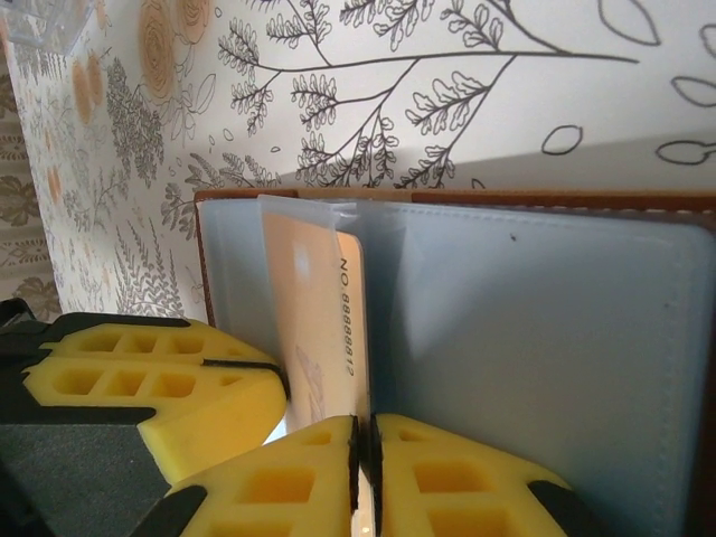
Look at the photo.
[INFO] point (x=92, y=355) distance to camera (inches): 4.8
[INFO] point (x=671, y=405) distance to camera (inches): 2.1
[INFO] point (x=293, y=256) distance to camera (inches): 4.3
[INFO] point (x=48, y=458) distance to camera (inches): 3.9
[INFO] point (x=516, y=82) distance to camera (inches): 2.8
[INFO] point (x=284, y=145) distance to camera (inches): 4.8
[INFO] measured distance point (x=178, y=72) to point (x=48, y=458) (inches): 5.4
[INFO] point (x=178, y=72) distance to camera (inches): 6.5
